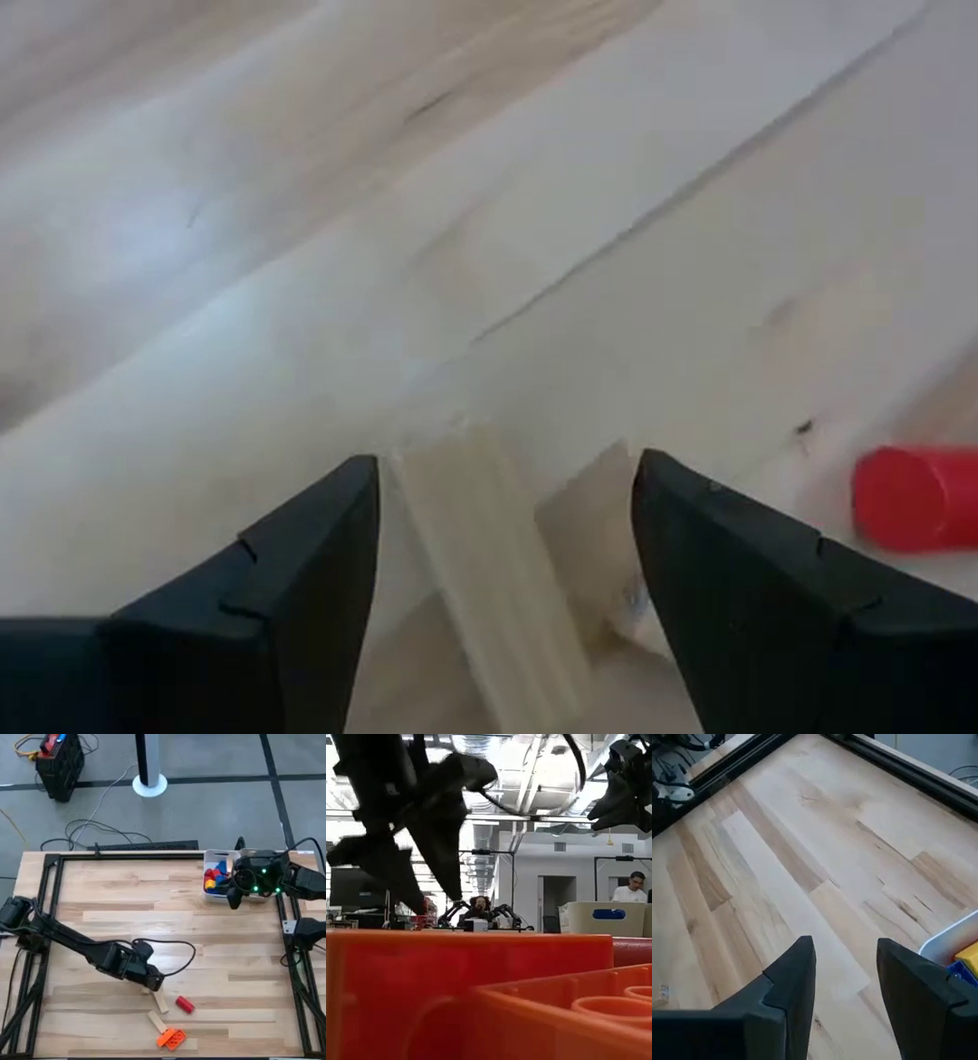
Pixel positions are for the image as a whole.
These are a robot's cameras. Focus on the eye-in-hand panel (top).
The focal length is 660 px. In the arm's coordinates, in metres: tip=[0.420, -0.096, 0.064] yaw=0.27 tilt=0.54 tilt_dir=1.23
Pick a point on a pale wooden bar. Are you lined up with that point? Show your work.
Pale wooden bar: at (485, 582)
Where the gripper would land: (420, 473)
Offset right in the image ≈ 0.017 m
Offset up in the image ≈ -0.025 m
Image right, in the arm's axes = (cos(yaw), sin(yaw)) = (cos(0.27), sin(0.27)) = (0.964, 0.267)
Image up, in the arm's axes = (-sin(yaw), cos(yaw)) = (-0.267, 0.964)
Move = offset right · image right + offset up · image up = 0.017 · (0.964, 0.267) + (-0.025) · (-0.267, 0.964) = (0.023, -0.020) m
Target = tip + move = (0.420, -0.096) + (0.023, -0.020) = (0.443, -0.116) m
Length of the move = √(0.023² + (-0.020)²) = 0.030 m
Lined up (within 0.02 m)? 0.030 ≥ 0.02, so no
